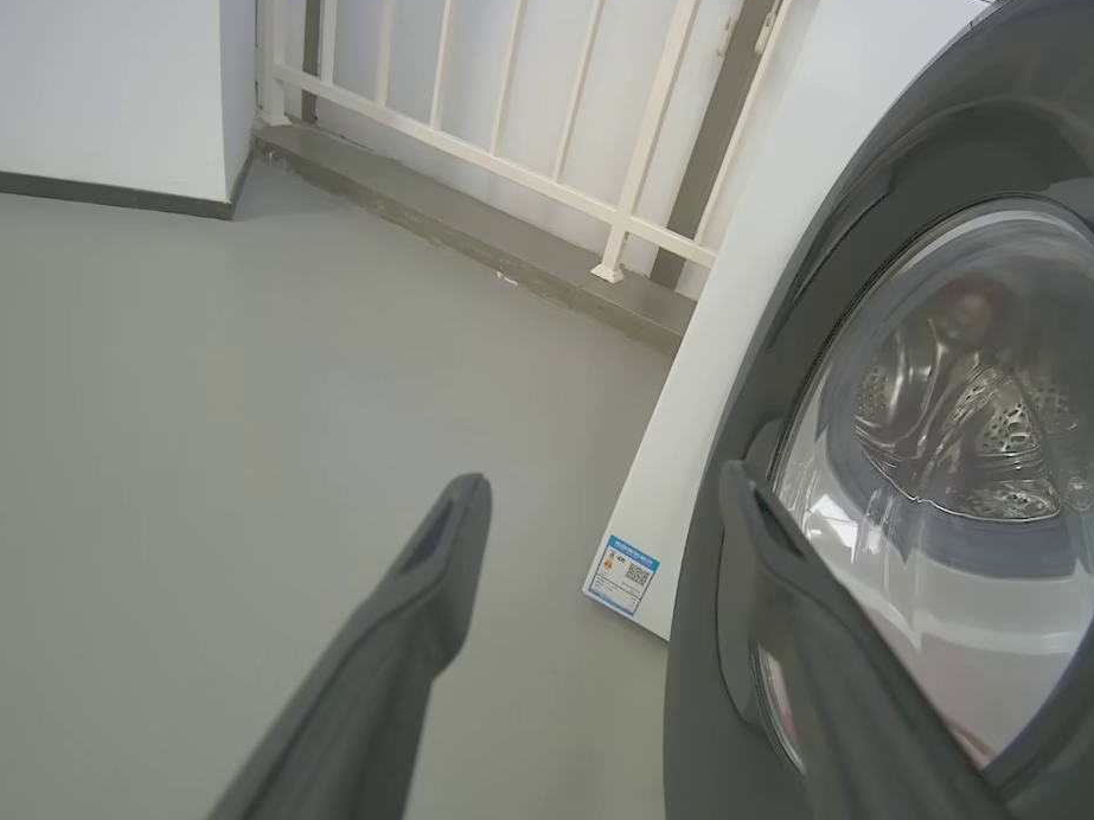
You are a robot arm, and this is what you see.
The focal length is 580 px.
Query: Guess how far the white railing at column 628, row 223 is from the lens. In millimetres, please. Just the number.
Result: 1233
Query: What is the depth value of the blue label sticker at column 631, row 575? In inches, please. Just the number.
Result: 24.9
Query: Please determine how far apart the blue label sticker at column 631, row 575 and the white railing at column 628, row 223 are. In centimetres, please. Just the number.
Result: 81.1
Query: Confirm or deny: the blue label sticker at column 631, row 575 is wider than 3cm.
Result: yes
